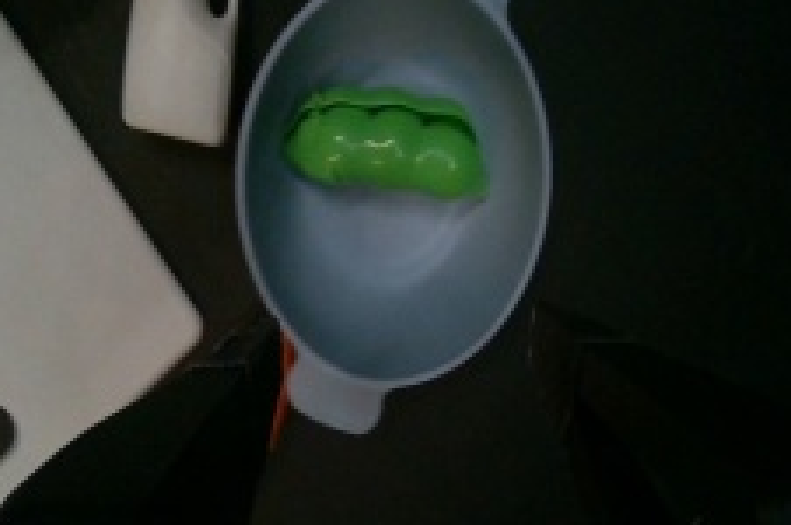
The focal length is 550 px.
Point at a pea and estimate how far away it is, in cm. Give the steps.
Position in the image: (386, 145)
Edge pixels: (289, 129), (480, 152)
Apparent size = √((480 - 289)² + (152 - 129)²) = 192 px
True size ≈ 8.2 cm
Distance from the camera = focal length · true size / apparent size = 550 · 8.2 / 192 = 23.5 cm
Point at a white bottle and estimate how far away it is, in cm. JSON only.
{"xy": [190, 19], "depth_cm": 21.7}
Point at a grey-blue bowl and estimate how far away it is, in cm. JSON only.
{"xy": [491, 285], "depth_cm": 24.9}
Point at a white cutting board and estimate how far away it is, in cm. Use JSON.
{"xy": [22, 229], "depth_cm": 25.1}
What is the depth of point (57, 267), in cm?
25.5
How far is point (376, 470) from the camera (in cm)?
29.5
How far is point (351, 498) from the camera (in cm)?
29.6
